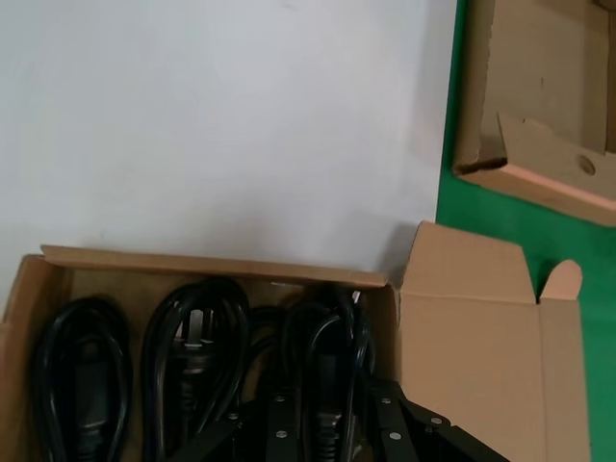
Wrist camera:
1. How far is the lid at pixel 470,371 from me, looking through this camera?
261 millimetres
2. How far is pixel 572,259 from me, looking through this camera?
340 millimetres
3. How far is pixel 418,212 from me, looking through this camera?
290 millimetres
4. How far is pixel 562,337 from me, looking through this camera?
322 millimetres
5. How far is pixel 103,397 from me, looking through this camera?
186 millimetres
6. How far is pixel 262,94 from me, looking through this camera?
267 millimetres
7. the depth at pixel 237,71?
265 millimetres
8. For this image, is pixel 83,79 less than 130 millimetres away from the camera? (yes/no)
no
